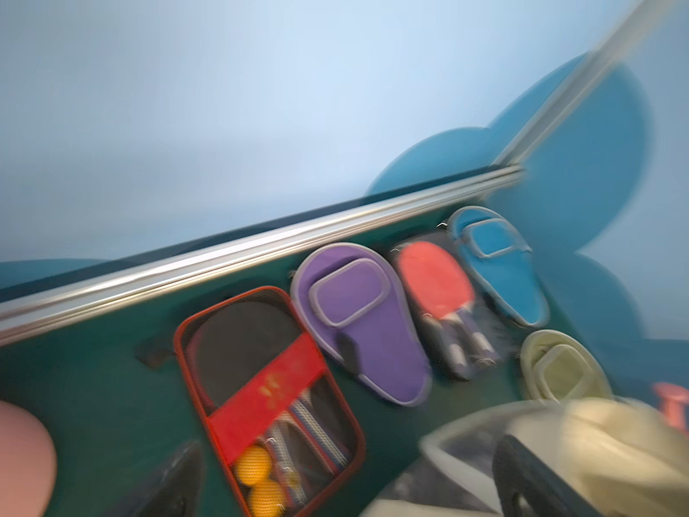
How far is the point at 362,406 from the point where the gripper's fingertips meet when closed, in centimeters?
35.9

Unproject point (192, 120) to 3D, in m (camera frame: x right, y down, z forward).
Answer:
(-0.144, -0.121, 0.283)

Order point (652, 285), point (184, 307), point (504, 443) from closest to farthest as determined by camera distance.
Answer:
point (504, 443), point (184, 307), point (652, 285)

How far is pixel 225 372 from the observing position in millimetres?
370

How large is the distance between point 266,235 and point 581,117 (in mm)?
641

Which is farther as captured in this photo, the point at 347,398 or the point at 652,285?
the point at 652,285

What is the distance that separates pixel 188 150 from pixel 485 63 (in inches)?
15.57

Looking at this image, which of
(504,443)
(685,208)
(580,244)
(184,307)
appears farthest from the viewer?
(580,244)

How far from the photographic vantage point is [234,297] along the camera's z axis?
16.19 inches

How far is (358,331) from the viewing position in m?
0.46

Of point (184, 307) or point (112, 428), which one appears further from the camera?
point (184, 307)

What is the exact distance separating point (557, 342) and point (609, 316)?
0.16 metres

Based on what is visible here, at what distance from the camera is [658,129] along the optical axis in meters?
0.49

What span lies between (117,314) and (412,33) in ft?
1.56

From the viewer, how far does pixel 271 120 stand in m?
0.32

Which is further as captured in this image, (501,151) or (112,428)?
(501,151)

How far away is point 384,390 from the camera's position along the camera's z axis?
42.8 centimetres

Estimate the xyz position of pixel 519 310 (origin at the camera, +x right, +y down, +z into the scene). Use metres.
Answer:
(0.350, 0.099, 0.569)

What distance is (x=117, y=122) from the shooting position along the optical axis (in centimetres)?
24.9

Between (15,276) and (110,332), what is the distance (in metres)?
0.10

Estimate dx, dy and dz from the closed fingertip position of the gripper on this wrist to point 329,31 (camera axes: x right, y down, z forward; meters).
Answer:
(-0.015, -0.250, 0.185)

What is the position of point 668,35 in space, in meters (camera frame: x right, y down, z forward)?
(0.508, -0.327, 0.466)

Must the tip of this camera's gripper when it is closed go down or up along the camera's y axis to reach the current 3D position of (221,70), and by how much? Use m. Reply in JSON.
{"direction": "up", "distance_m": 0.207}

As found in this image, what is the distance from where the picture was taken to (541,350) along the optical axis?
0.55m

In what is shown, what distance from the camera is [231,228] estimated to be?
44.5cm

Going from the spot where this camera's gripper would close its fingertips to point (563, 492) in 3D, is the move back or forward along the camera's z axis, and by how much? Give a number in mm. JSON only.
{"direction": "back", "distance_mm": 27}

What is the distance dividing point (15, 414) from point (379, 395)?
0.42 metres
